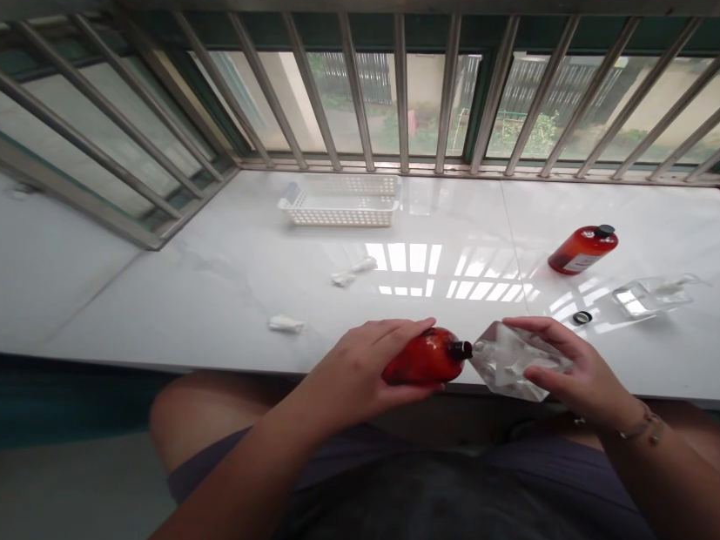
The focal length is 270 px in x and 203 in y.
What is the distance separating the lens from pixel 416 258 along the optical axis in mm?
1227

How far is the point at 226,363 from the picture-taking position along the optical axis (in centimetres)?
53.8

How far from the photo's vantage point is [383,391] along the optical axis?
0.277 meters

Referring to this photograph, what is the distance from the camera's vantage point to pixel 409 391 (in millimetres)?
281

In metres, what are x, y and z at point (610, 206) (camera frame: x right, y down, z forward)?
(0.766, -0.257, 0.667)

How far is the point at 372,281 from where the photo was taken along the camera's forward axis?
1612 millimetres

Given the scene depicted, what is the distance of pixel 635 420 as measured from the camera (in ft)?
0.706

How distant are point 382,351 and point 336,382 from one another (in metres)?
0.055

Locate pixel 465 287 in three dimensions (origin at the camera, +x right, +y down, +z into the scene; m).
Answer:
(0.823, 0.182, 1.973)

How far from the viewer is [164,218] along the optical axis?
74.4 centimetres

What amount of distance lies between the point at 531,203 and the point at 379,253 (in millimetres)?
758

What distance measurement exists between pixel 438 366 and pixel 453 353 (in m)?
0.023

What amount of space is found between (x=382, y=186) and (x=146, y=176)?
1.370 metres

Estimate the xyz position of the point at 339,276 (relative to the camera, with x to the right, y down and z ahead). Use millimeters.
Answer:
(-34, 14, 551)

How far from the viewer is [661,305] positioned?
363 millimetres

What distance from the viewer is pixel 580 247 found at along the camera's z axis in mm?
405

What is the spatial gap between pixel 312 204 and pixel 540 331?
660 millimetres
